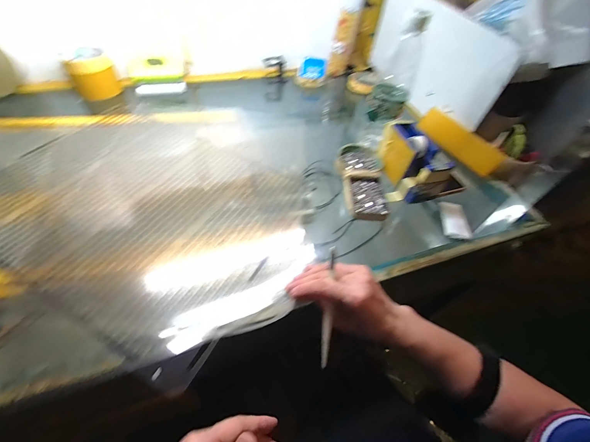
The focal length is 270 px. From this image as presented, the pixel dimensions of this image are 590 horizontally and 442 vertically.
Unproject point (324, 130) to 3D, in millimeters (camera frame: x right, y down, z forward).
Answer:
(99, -307, 922)

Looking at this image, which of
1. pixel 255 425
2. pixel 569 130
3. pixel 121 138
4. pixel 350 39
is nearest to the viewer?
pixel 255 425

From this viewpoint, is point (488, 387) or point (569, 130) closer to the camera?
point (488, 387)

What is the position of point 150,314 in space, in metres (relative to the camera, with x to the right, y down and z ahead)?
(-0.165, 0.107, 0.312)

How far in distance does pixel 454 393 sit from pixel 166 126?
0.618 meters

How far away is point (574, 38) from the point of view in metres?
0.457

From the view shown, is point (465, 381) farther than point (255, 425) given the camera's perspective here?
Yes

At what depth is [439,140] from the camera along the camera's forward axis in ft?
2.072

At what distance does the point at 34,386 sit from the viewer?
0.263 meters

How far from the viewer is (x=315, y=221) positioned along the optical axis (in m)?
0.640

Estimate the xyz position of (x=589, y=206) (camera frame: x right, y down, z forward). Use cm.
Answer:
(80.4, -4.1, 74.6)

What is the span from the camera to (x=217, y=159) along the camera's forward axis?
489 mm

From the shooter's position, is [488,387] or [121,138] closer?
[488,387]

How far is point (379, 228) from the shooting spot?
0.638 meters

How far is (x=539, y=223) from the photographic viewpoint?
46.9 cm

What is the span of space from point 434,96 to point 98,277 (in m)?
0.724

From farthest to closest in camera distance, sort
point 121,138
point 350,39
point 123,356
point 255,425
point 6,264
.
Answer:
point 350,39 > point 121,138 > point 6,264 > point 123,356 > point 255,425

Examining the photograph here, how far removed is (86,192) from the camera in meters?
0.413

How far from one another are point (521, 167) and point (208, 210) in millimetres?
591

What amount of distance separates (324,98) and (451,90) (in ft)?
1.229

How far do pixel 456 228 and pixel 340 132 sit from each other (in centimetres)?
64.7

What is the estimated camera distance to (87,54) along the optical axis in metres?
0.594

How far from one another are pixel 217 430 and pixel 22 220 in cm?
38.2
